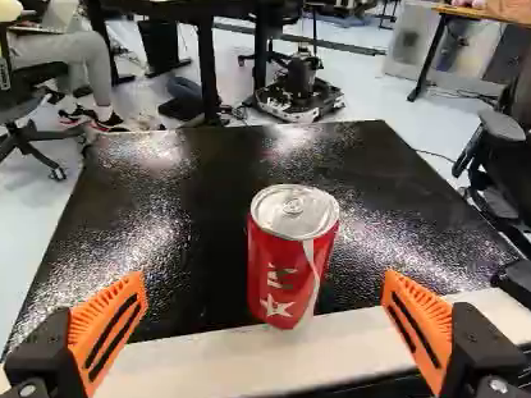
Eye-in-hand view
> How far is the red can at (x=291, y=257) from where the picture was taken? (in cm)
18.0 centimeters.
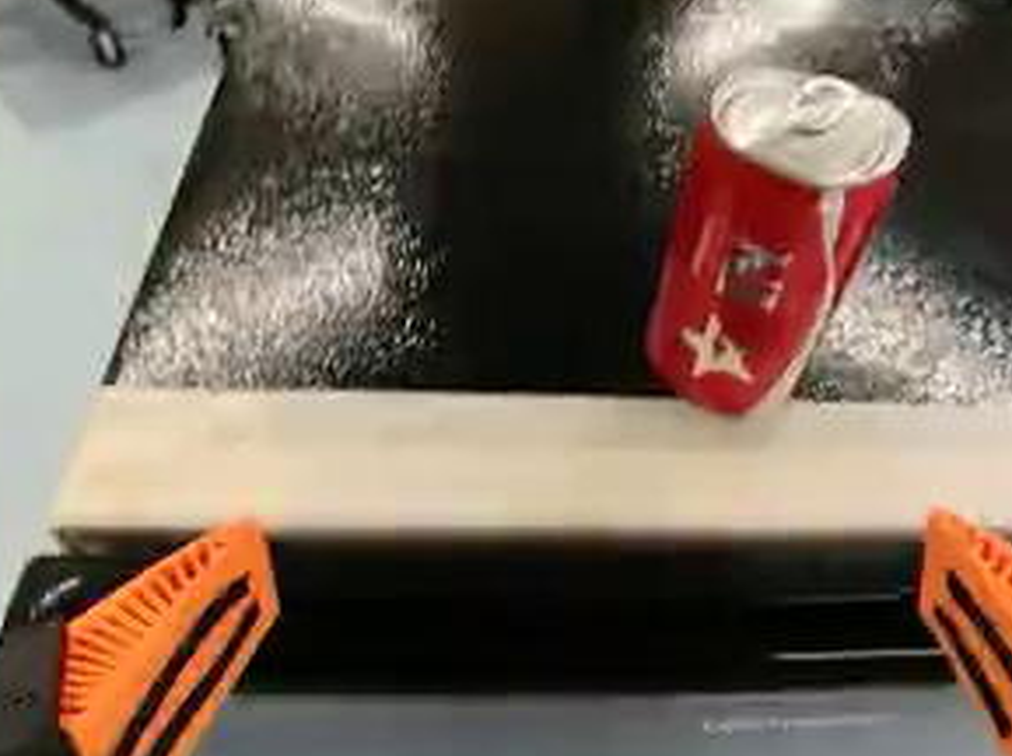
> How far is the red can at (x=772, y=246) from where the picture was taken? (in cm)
23.0 centimeters.
